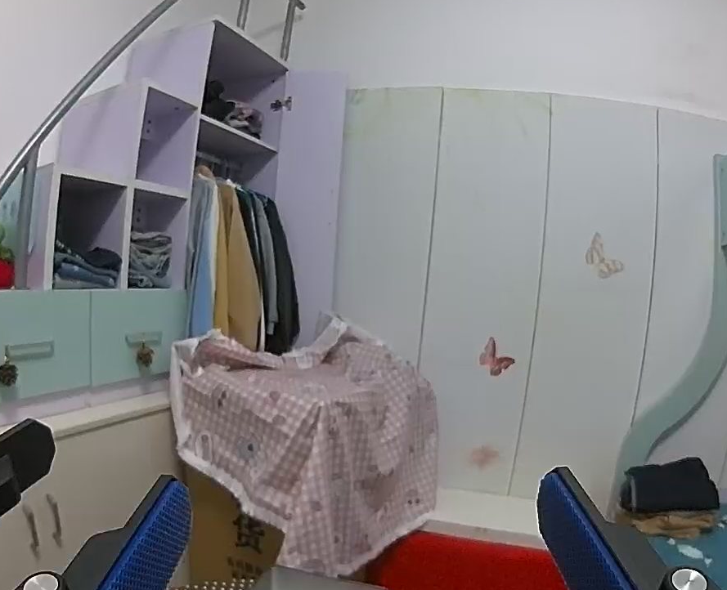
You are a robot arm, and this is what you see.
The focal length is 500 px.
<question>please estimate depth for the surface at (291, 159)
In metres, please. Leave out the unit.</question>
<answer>1.923</answer>
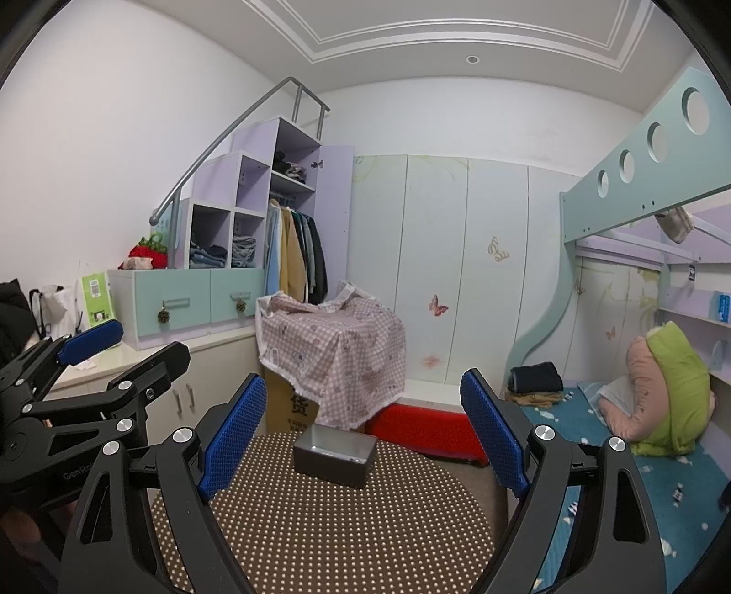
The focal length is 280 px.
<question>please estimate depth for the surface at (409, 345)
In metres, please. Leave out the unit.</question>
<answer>1.820</answer>
